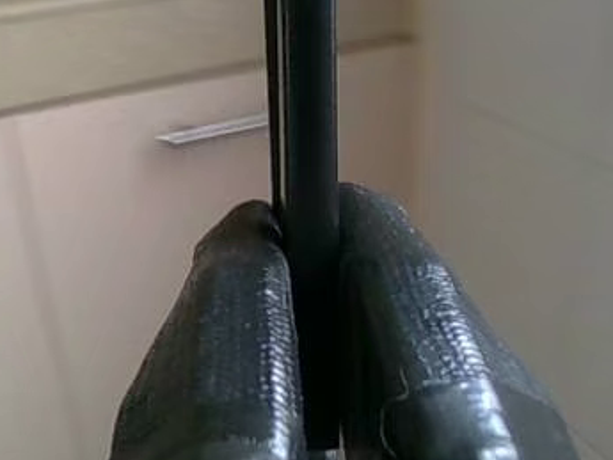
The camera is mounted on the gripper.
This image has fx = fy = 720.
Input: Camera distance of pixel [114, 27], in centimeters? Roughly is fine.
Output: about 60 centimeters
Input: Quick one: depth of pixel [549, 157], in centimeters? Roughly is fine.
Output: about 57 centimeters
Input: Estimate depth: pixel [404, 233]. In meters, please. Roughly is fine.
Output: about 0.08 meters
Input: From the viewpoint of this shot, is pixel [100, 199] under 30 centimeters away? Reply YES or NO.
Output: NO
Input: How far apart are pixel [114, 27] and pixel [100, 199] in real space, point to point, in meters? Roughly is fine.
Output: about 0.16 meters
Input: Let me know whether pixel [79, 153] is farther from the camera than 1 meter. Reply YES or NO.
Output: NO
